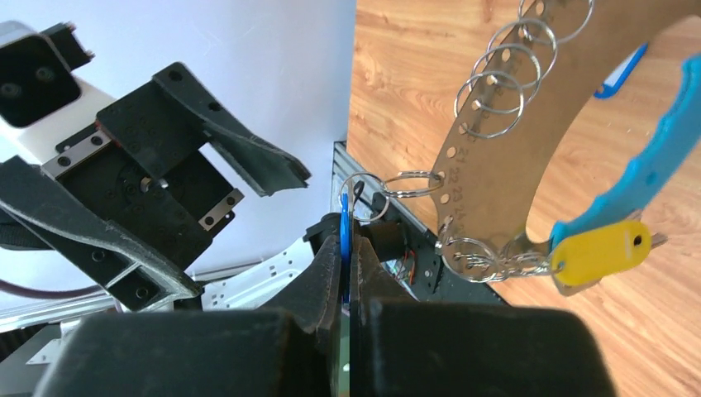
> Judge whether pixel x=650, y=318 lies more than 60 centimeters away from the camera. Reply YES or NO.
NO.
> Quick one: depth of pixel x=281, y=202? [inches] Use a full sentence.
In camera coordinates, pixel x=281, y=202 has a depth of 31.9 inches.
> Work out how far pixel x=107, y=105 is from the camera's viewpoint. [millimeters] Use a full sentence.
Looking through the camera, pixel x=107, y=105 is about 218 millimeters away.
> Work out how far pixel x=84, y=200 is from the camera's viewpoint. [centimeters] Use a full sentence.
Pixel x=84, y=200 sits 19.9 centimeters from the camera.
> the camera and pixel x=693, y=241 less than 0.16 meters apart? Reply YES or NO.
NO.
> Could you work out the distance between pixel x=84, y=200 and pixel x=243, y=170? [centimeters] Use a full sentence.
A string stretched from pixel x=84, y=200 to pixel x=243, y=170 would measure 8.9 centimeters.
